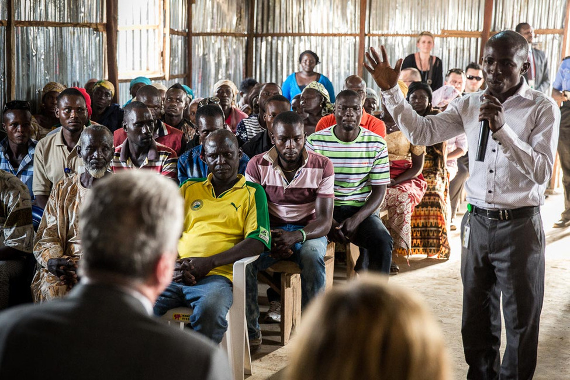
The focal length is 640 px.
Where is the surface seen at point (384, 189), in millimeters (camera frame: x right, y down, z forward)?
(693, -6, 4457)

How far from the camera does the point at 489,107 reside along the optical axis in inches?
101

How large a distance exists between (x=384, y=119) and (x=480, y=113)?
322 cm

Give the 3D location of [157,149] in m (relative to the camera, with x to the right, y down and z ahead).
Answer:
(-0.82, -0.26, 4.15)

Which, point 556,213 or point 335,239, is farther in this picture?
point 556,213

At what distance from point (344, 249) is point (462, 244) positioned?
5.97 ft

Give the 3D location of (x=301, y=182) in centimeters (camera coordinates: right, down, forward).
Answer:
(10, -5, 396)

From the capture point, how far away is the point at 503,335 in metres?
3.96

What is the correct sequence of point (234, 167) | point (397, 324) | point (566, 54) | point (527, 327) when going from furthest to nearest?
point (566, 54) → point (234, 167) → point (527, 327) → point (397, 324)

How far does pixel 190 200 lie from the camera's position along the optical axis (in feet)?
11.5

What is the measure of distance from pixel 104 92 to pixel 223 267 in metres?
3.50

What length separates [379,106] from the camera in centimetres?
1095

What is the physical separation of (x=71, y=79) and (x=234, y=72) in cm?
406

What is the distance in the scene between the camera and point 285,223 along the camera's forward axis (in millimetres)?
4039

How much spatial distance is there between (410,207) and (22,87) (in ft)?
12.7

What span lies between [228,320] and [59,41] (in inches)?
182

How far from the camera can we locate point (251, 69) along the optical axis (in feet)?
35.8

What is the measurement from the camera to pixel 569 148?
6.97 m

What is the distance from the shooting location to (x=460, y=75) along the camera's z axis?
815 cm

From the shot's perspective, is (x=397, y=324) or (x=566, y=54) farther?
(x=566, y=54)

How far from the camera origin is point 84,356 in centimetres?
114

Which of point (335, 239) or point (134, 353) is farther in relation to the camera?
point (335, 239)

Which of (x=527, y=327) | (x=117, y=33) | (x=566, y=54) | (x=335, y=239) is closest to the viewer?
(x=527, y=327)
